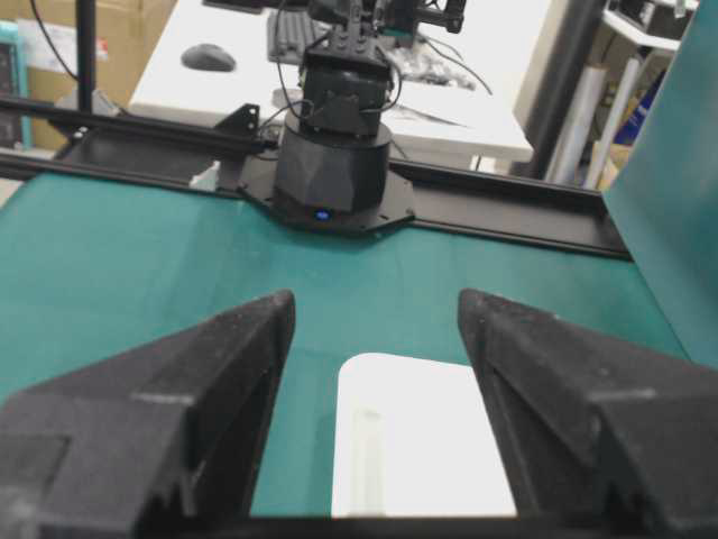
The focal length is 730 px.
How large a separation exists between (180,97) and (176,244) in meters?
0.590

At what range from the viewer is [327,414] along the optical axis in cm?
55.5

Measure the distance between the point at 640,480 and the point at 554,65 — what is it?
251.4 centimetres

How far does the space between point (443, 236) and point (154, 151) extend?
0.378 meters

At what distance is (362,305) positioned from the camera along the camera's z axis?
27.43 inches

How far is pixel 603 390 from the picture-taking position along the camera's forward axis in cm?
9.0

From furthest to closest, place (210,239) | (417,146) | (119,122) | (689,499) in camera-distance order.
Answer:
(417,146) > (119,122) > (210,239) > (689,499)

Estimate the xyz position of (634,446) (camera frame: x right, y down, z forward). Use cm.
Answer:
(3.0, 1.8, 7.8)

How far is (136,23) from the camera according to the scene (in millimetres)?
2081

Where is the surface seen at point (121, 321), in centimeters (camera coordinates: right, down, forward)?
(-19.4, 3.5, 60.8)

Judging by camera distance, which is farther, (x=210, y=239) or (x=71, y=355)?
(x=210, y=239)

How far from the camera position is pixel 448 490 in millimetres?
510

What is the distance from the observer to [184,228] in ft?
2.496

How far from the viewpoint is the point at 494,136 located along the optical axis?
156.3 cm

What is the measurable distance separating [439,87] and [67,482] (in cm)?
182.6

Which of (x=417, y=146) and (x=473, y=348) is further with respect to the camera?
(x=417, y=146)

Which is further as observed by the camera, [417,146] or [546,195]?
[417,146]

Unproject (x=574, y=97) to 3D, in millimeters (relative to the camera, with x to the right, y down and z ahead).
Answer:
(739, -614, 2442)

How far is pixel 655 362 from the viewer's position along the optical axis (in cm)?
9.9

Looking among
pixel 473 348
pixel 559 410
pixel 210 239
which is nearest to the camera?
pixel 559 410

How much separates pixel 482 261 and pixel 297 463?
0.392 m

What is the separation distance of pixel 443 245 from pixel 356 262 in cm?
12.4

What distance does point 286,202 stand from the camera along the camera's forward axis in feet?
2.678
